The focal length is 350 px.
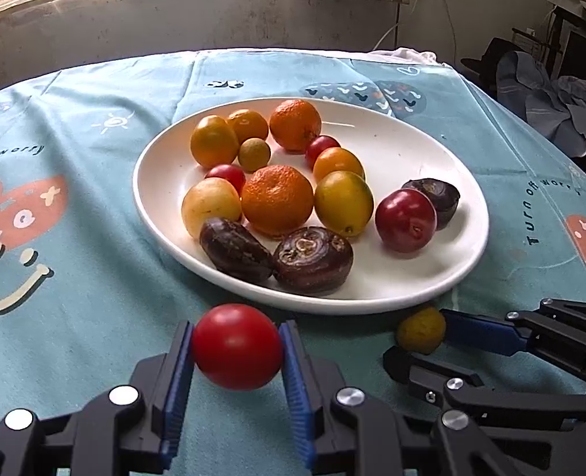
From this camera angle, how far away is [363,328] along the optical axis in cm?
18.7

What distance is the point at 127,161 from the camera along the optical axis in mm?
271

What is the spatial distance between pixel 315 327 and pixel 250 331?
0.08 m

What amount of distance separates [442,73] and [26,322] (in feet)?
2.10

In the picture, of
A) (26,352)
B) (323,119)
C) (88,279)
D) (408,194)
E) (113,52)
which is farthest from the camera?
(113,52)

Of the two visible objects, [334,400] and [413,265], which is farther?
[413,265]

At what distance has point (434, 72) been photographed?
20.61 inches

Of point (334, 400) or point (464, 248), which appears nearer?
point (334, 400)

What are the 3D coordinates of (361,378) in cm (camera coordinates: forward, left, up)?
(16.5, -3.6, -6.9)

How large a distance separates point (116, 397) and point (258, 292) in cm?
8.8

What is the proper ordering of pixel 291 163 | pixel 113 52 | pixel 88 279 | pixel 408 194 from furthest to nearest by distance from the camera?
pixel 113 52, pixel 291 163, pixel 408 194, pixel 88 279

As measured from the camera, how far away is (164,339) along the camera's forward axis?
16.7 cm

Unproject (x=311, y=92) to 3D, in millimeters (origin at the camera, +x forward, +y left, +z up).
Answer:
(382, -25, 166)

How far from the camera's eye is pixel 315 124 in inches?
11.44

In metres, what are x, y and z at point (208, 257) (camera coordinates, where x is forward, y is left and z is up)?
(0.182, 0.044, -0.010)

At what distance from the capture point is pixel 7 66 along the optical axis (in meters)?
0.70

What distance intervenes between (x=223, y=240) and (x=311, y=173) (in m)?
0.14

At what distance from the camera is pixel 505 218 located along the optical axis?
269 millimetres

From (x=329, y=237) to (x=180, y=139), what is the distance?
160mm

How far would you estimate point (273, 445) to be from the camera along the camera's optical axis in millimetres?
137

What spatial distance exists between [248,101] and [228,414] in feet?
0.91

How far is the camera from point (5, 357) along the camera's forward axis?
0.14m

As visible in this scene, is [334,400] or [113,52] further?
[113,52]
